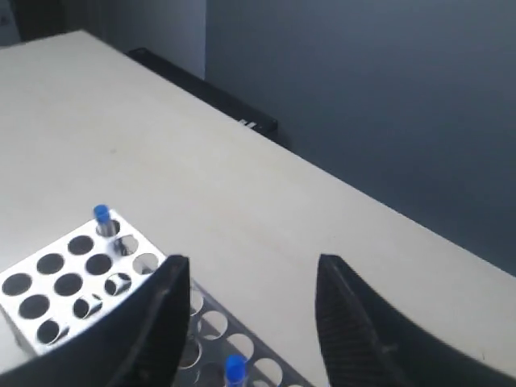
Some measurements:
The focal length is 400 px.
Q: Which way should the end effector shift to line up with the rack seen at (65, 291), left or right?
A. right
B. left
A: B
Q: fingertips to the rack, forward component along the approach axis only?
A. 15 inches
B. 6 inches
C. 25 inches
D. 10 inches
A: B
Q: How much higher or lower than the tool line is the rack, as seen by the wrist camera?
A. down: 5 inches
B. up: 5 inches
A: A
